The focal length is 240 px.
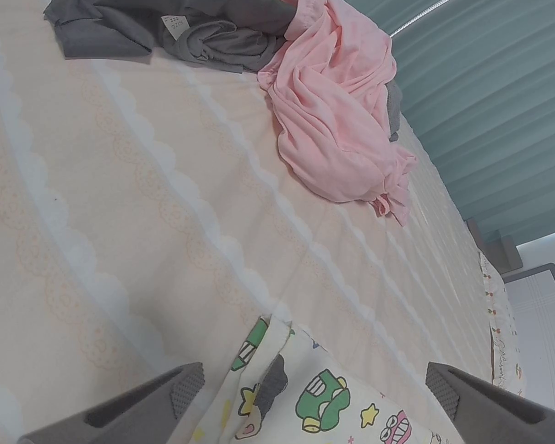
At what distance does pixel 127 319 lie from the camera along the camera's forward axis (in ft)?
0.348

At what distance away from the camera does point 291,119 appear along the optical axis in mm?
238

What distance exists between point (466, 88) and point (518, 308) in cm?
130.1

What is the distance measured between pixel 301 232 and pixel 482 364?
2.489ft

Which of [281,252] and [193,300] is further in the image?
[281,252]

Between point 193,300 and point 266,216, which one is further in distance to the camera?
point 266,216

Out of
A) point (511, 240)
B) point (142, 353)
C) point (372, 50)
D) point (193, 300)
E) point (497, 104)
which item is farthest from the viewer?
point (511, 240)

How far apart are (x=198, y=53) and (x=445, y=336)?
55.8 cm

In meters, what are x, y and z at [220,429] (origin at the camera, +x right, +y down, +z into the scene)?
(-0.036, 0.111, 0.101)

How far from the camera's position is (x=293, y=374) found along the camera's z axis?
13.6 cm

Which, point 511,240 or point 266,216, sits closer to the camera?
point 266,216

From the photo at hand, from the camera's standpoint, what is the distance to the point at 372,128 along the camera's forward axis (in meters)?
0.244

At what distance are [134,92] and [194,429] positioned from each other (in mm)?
232

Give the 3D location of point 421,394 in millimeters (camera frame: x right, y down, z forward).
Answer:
(186, 228, 227)

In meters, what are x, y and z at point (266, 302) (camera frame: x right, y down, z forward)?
(-0.009, 0.057, 0.164)

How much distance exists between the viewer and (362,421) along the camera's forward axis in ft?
0.489

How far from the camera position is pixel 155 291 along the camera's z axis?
122 mm

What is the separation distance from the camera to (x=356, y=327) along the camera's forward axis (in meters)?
0.208

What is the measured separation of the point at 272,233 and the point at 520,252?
6.473 ft

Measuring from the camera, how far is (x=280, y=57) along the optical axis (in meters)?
0.274

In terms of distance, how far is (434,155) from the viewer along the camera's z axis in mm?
1266

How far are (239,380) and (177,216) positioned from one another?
0.108 metres

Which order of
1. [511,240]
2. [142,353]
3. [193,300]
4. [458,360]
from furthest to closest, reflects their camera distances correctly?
[511,240], [458,360], [193,300], [142,353]
